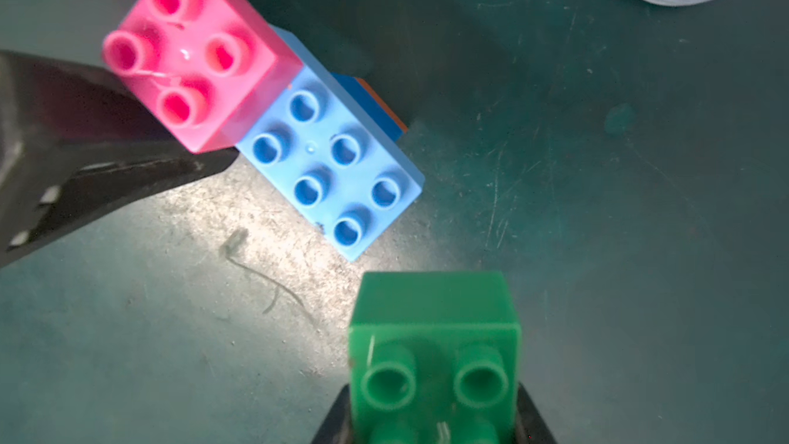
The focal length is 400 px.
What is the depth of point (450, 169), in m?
0.200
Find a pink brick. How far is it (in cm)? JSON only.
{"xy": [191, 51], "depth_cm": 9.6}
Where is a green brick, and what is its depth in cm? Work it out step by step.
Position in the image: (434, 326)
Opposite edges: (351, 407), (515, 407)
Size in the image = 515 - 351 = 164 px
Real size ≈ 2.9 cm
Depth = focal length * real size / size in the image = 400 * 2.9 / 164 = 7.1 cm
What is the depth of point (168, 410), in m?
0.228
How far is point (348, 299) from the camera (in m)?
0.213
